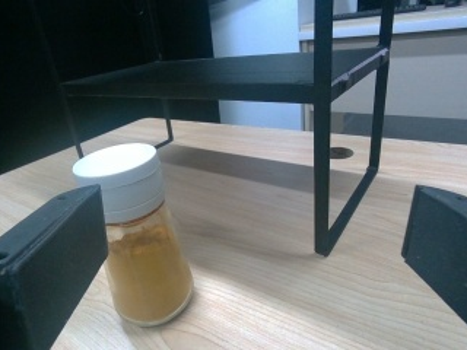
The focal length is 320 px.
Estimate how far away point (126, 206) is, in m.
0.236
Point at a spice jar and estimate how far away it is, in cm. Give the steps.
Pixel: (148, 267)
Endpoints: (110, 148), (163, 321)
Span in pixels = √((163 - 110)² + (321 - 148)²) = 181 px
Physical span ≈ 15.8 cm
Distance from the camera = focal length × physical span / span in pixels = 320 × 15.8 / 181 = 27.9 cm
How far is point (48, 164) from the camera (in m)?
0.753
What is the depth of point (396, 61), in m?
1.419
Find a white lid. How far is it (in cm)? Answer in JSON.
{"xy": [120, 168], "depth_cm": 23.0}
